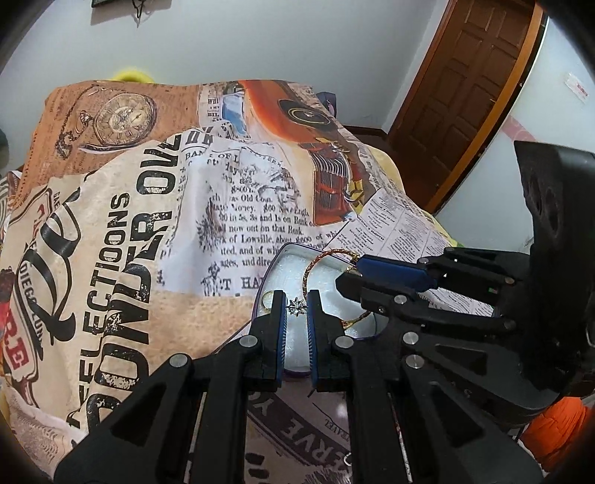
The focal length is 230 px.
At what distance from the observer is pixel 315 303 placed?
0.106 meters

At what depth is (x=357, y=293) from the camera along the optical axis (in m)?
0.135

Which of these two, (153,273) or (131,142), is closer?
(153,273)

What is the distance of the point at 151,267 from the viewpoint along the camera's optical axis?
14.0 cm

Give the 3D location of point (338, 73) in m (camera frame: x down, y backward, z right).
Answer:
(-1.158, -1.264, 0.281)

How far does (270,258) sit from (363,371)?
0.147 meters

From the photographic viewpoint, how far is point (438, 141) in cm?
147.2

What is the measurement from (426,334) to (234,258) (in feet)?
0.508

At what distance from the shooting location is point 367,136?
1900 millimetres

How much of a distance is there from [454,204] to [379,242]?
3.609 feet

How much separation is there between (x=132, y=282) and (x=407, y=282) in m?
0.188

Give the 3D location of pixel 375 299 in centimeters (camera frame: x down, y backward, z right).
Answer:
(3.3, -11.7, 4.2)

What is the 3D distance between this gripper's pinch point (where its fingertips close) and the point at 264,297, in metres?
0.034

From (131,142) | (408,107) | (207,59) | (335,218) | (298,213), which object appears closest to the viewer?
(298,213)

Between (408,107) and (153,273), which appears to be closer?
(153,273)

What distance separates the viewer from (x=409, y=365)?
0.064 metres

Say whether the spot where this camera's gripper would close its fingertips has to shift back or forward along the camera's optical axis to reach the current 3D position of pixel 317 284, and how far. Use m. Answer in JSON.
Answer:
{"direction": "forward", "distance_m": 0.042}

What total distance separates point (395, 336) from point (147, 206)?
21.5 cm

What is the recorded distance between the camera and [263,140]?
395 mm

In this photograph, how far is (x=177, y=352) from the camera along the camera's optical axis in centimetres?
12.3

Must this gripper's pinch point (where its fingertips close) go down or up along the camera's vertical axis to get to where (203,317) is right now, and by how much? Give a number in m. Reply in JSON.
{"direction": "down", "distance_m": 0.022}

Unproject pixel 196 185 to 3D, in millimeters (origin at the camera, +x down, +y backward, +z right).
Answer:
(-49, -187, -92)

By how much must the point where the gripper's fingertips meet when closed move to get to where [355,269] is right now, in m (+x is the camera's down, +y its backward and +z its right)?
(-0.013, -0.035, 0.043)

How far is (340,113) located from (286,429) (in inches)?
74.43

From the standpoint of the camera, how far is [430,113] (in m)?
1.442

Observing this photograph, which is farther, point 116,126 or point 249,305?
point 116,126

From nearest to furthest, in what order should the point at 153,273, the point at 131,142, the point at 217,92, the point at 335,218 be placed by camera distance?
the point at 153,273 < the point at 335,218 < the point at 131,142 < the point at 217,92
